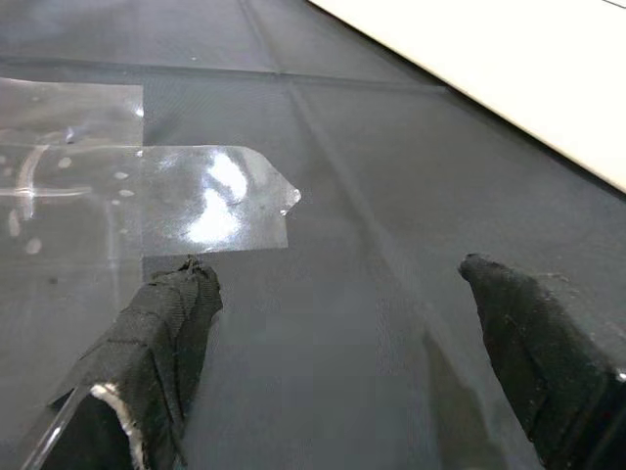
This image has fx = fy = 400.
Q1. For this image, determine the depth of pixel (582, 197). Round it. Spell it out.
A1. Twenty-two centimetres

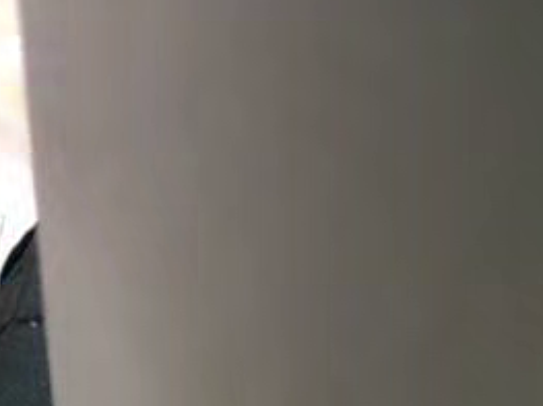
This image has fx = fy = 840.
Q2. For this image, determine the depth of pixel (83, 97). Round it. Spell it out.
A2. Five centimetres

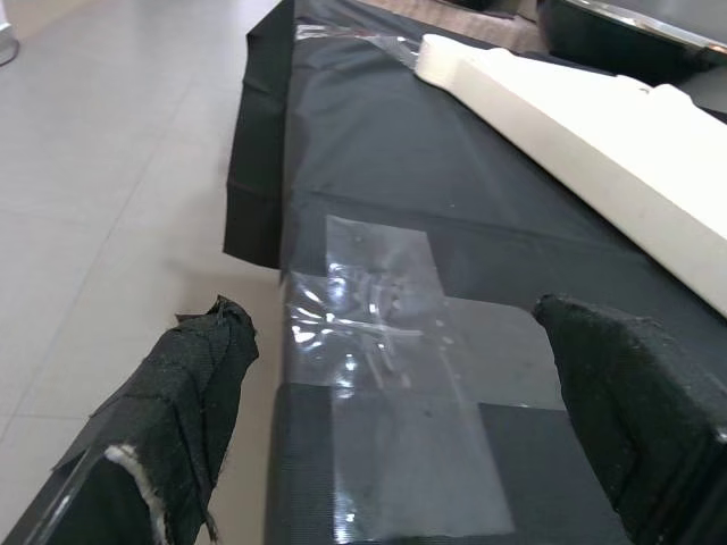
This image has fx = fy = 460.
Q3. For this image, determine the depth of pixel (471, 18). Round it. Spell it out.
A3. Ninety-seven centimetres

